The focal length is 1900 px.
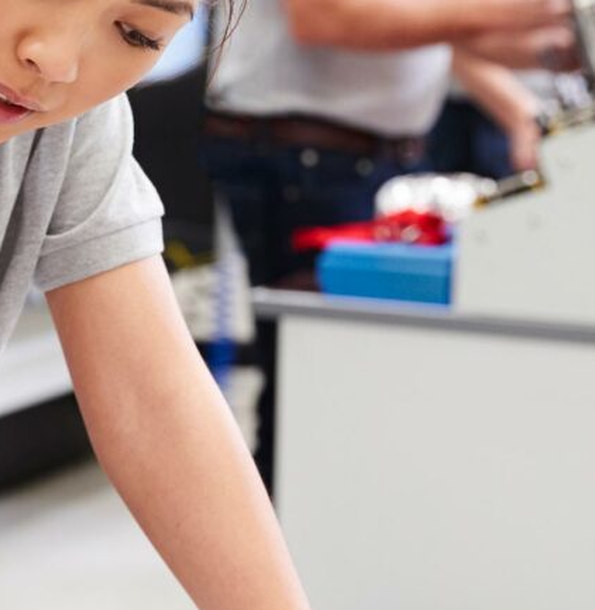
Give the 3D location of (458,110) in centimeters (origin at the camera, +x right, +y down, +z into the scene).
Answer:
(34, -41, 396)

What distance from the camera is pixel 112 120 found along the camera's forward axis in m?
1.36

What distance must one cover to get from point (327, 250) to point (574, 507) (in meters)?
0.50

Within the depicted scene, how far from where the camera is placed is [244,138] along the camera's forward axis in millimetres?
3275

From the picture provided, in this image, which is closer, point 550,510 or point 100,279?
point 100,279

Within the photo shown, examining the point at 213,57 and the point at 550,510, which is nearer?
the point at 213,57

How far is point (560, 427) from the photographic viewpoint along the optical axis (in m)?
2.56

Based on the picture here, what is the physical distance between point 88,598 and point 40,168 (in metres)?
2.33

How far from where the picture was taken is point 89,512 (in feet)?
13.3

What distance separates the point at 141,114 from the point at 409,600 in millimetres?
1668

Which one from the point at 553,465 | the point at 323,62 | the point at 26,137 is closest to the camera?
the point at 26,137

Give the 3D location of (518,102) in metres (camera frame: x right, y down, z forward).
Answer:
(0.42, -0.39, 3.64)

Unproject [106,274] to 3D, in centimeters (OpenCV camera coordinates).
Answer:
(-13, -2, 133)

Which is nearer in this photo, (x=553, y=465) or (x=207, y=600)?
(x=207, y=600)

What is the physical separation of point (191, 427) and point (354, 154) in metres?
2.00

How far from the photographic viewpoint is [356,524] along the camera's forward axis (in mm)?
2671

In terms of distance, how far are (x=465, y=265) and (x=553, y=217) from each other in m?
0.14

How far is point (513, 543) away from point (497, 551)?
28mm

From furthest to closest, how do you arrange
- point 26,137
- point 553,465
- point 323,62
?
point 323,62
point 553,465
point 26,137

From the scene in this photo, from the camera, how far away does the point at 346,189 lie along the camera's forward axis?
3287 mm

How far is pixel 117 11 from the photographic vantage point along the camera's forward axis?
1095 mm

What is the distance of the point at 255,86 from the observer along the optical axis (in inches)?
128

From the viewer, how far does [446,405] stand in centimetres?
262
